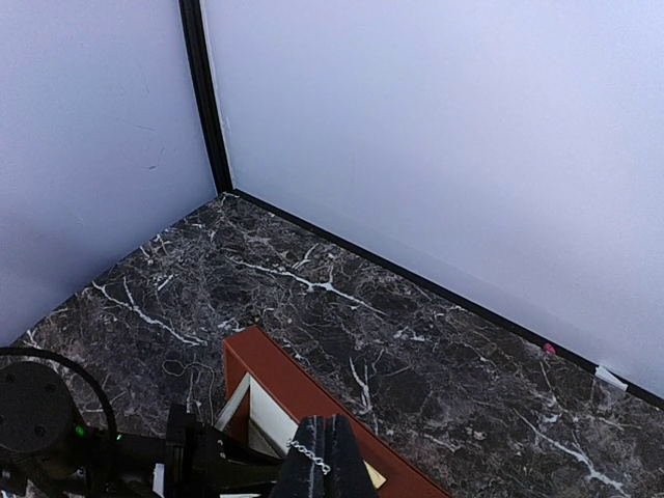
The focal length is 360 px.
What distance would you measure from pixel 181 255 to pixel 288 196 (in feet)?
0.78

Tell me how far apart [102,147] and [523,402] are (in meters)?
0.78

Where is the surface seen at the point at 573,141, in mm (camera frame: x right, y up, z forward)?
(273, 118, 308)

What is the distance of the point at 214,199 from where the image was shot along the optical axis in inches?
29.21

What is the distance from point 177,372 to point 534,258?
0.50m

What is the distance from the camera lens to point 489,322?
478 millimetres

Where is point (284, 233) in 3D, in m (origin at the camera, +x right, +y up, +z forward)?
(-0.068, 0.030, 0.645)

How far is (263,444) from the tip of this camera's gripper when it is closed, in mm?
228

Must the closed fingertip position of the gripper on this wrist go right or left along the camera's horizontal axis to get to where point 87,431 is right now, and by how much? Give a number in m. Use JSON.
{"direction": "left", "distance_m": 0.150}

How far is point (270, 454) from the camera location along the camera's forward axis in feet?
0.91

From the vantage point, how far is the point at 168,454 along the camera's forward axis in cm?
18.8

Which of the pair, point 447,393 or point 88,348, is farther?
point 88,348

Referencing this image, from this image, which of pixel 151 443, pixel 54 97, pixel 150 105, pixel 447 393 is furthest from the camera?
pixel 150 105

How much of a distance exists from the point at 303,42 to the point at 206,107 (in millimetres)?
295

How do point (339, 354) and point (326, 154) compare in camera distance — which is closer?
point (339, 354)

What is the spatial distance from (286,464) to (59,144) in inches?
25.26

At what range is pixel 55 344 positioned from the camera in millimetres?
462

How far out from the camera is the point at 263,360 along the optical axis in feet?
0.70

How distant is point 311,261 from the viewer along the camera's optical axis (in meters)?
0.59

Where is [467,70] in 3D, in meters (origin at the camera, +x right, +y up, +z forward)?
(0.165, 0.205, 0.347)

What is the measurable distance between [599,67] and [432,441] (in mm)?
443

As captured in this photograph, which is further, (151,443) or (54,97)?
(54,97)

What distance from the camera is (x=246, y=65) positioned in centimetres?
56.3

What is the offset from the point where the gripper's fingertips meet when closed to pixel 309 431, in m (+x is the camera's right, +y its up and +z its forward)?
(-0.003, 0.007, -0.012)

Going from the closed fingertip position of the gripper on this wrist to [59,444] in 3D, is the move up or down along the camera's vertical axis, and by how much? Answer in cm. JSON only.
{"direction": "down", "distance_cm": 4.8}

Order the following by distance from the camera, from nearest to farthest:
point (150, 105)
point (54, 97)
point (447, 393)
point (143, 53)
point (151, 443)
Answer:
point (151, 443)
point (447, 393)
point (54, 97)
point (143, 53)
point (150, 105)

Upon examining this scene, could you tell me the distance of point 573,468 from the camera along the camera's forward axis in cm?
30.0
